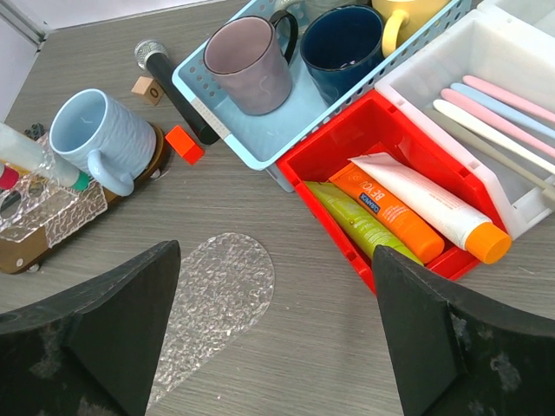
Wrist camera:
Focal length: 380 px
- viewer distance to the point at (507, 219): 30.2cm.
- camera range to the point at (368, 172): 37.1cm.
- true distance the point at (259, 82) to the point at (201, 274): 23.4cm.
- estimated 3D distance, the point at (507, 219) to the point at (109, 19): 77.2cm.
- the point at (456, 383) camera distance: 7.8cm.
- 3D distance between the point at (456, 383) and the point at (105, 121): 44.5cm.
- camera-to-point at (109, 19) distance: 73.2cm.
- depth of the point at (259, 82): 43.7cm.
